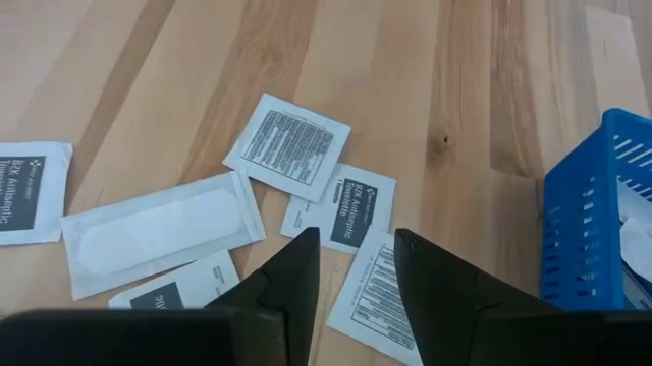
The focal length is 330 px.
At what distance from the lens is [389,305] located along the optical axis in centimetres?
16.8

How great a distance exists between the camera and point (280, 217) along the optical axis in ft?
0.573

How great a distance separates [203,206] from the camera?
6.66 inches

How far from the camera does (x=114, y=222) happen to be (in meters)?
0.159

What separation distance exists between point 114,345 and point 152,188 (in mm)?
149

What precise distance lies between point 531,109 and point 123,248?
0.877ft

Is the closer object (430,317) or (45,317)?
(45,317)

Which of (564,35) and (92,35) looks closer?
(92,35)

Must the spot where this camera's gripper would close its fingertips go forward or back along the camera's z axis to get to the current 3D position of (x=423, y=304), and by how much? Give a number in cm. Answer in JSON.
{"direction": "back", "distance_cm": 2.8}

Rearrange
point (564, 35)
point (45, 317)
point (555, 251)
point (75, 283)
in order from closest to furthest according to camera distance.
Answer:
1. point (45, 317)
2. point (75, 283)
3. point (555, 251)
4. point (564, 35)

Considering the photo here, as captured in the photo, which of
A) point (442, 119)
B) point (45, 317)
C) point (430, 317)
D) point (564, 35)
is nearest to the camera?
point (45, 317)

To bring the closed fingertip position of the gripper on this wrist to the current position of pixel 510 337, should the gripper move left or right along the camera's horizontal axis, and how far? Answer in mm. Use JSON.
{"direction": "right", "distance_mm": 17}

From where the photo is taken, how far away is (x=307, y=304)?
79 millimetres

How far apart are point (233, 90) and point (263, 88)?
1.7cm

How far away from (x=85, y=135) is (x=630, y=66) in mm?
393

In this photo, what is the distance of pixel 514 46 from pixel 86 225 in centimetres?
30.5

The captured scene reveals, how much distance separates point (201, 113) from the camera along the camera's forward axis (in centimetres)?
18.8

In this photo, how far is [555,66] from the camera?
254mm

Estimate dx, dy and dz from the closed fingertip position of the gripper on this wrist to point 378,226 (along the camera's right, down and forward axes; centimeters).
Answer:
(1.8, 0.5, 7.3)

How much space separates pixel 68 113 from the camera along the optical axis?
174 millimetres

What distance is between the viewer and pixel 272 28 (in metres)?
0.218

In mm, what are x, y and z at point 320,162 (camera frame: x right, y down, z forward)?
(-4, -13, 190)

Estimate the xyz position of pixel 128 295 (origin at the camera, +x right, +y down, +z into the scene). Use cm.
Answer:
(-9.0, 5.0, 14.9)

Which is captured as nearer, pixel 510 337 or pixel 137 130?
pixel 510 337

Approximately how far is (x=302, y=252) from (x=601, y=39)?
1.095 feet

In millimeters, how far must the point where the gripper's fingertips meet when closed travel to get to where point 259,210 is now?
79

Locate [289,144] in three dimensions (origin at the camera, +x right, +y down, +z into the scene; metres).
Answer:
(-0.021, -0.023, 0.190)
